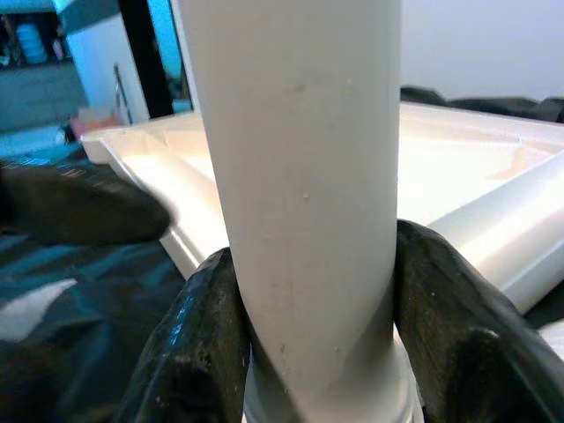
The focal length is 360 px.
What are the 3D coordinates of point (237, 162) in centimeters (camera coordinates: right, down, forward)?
(-0.8, -0.7, 6.4)

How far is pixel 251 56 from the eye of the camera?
0.056 meters

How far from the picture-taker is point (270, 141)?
59 mm

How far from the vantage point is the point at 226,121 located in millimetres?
62

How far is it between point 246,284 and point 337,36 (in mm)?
48

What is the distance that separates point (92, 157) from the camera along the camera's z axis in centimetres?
35.4

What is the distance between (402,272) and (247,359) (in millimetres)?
38

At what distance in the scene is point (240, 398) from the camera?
0.230ft

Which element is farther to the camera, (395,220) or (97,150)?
(97,150)

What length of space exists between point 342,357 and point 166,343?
3.6cm

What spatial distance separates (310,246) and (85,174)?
0.087 meters

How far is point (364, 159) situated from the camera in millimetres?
62

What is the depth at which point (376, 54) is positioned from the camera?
6.0 cm

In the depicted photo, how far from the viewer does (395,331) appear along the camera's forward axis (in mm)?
87

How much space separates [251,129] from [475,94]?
0.652 m

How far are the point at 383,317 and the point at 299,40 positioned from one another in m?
0.058

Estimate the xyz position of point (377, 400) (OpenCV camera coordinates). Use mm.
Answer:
(22, 46, 82)

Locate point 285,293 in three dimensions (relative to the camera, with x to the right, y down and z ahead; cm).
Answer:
(0.0, 1.7, 6.7)

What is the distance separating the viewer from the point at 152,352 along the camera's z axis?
0.197 ft

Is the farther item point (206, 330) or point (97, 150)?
point (97, 150)

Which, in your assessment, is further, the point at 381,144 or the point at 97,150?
the point at 97,150
